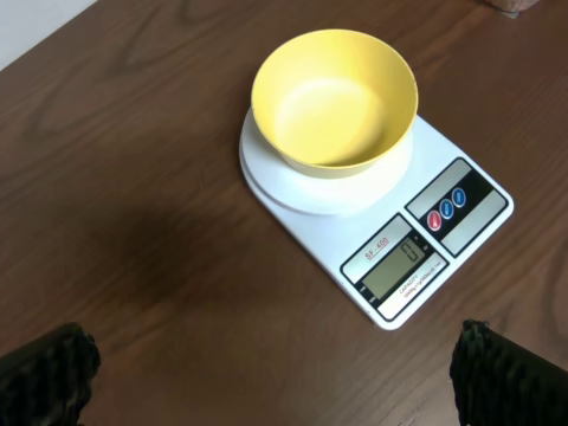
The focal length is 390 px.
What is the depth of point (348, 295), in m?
0.297
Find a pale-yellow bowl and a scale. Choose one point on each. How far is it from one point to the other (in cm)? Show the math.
Pale-yellow bowl: at (334, 95), depth ≈ 32.4 cm
Scale: at (391, 224), depth ≈ 30.4 cm
Difference across the image ≈ 11.6 cm
Depth difference = 32.4 − 30.4 = 2.0 cm
Total distance = √(difference across the image² + depth difference²) = √(11.6² + 2.0²) = 11.8 cm
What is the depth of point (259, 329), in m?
0.306
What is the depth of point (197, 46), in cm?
41.3
